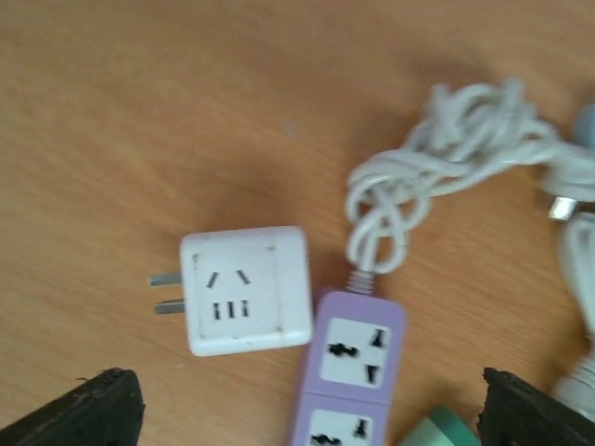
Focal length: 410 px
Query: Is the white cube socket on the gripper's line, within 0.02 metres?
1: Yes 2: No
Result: 2
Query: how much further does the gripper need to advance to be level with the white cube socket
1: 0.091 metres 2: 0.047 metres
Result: 1
